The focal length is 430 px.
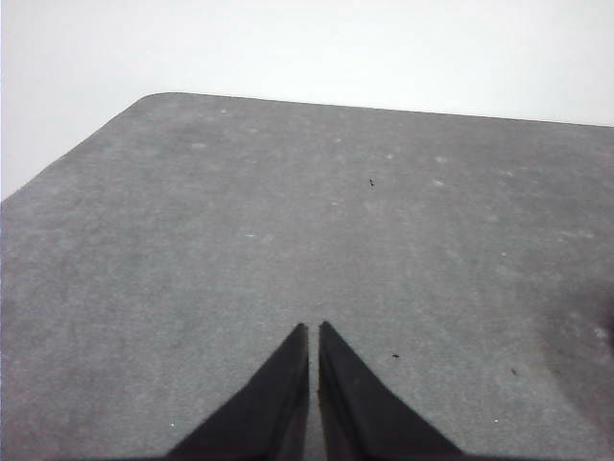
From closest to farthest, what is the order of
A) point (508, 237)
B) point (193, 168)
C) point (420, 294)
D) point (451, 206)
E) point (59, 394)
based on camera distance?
point (59, 394) < point (420, 294) < point (508, 237) < point (451, 206) < point (193, 168)

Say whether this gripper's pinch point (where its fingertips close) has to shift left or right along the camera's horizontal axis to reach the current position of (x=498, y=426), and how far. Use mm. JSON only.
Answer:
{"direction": "right", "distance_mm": 99}

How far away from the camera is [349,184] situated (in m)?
0.472

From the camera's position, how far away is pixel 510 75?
2.207 feet

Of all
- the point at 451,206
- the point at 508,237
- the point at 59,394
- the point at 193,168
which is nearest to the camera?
the point at 59,394

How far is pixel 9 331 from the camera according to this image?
0.892 feet

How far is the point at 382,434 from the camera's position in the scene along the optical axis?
7.1cm

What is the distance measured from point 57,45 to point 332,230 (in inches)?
22.07

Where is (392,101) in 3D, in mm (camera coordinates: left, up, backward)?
(-126, 208, -699)

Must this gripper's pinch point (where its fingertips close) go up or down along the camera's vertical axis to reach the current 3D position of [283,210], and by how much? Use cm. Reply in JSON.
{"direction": "up", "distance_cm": 4.9}

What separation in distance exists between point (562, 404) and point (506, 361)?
3.8 centimetres

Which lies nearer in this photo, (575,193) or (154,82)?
(575,193)

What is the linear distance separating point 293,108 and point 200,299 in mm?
451

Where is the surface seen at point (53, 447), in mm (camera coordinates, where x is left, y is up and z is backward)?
(128, -106, -213)

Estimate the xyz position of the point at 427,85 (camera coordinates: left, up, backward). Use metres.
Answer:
(-0.177, 0.227, -0.684)

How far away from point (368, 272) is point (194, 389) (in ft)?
0.524

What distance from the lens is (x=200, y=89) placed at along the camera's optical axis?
694 mm

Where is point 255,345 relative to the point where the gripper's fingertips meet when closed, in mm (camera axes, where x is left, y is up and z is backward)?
(38, -42, -152)

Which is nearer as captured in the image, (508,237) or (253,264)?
(253,264)

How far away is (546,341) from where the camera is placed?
29.5 centimetres

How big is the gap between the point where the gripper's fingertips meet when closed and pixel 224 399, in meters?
0.145

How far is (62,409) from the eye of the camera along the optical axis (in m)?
0.230

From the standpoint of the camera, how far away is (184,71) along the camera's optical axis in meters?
0.680

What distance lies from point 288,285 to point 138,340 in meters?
0.108

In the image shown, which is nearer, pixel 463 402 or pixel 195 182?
pixel 463 402

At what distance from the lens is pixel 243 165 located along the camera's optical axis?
49.4 centimetres

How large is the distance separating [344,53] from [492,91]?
24.0cm
